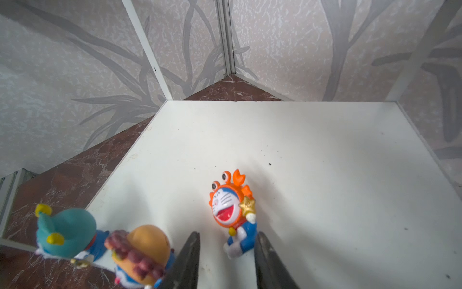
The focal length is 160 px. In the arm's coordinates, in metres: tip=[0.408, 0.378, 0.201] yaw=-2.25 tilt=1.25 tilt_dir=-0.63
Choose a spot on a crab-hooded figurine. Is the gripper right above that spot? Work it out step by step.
Crab-hooded figurine: at (231, 207)
Where the gripper would land: (227, 247)
Gap right in the picture ~ 0.006 m
Gap up in the picture ~ 0.014 m
Picture right, in the arm's axes = (cos(yaw), sin(yaw)) = (cos(-2.25), sin(-2.25)) = (-0.628, -0.778)
Picture up, in the arm's axes = (-sin(yaw), cos(yaw)) = (0.778, -0.628)
Move = gap right * picture right + gap up * picture up = 0.006 * (-0.628, -0.778) + 0.014 * (0.778, -0.628) = (0.007, -0.013) m
Target = tip + move = (0.408, 0.378) + (0.007, -0.013) = (0.415, 0.365) m
Distance to move = sqrt(0.007**2 + (-0.013)**2) = 0.015 m
Lined up (within 0.02 m)? 0.015 < 0.02, so yes
